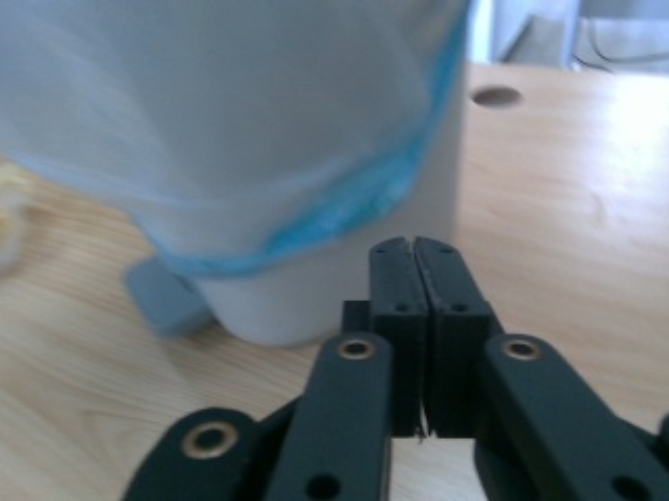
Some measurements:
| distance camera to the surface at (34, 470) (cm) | 23.3 |
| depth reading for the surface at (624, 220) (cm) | 28.7 |
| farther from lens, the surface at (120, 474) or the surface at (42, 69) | surface at (120, 474) |
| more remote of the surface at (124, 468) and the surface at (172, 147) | surface at (124, 468) |
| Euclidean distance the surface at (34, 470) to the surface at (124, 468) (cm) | 4.6 |
